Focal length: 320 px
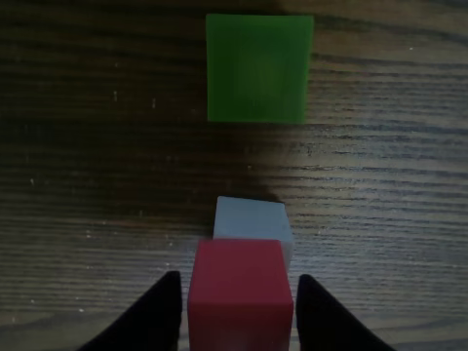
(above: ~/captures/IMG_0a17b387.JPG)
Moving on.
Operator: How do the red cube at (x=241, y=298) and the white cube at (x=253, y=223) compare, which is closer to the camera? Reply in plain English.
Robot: Should be the red cube.
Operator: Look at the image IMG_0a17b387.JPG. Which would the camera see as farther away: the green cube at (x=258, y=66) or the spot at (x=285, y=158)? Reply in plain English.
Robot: The farther one is the spot at (x=285, y=158).
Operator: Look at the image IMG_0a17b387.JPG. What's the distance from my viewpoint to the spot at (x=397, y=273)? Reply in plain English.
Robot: Approximately 13.6 cm.
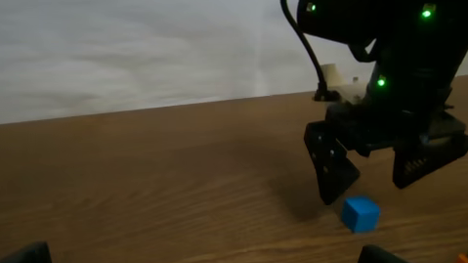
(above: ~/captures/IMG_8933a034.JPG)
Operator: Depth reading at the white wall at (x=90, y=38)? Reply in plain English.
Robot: It's about 54.1 cm away.
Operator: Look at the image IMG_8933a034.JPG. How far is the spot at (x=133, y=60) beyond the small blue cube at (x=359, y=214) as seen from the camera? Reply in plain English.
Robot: The spot at (x=133, y=60) is farther by 24.4 cm.
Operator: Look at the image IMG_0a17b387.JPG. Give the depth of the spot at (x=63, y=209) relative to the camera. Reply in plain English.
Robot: Close to 12.3 cm.
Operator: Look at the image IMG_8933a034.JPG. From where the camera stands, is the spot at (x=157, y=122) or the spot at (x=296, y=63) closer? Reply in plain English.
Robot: Pretty sure it's the spot at (x=157, y=122).
